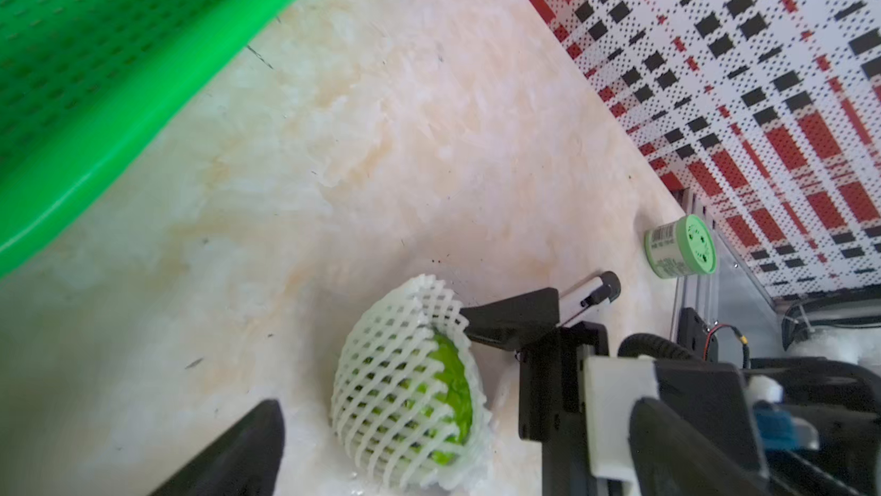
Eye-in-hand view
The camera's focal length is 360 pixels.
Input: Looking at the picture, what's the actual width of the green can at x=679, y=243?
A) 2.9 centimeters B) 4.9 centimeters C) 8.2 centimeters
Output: C) 8.2 centimeters
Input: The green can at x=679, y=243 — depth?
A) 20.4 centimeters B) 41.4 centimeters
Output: B) 41.4 centimeters
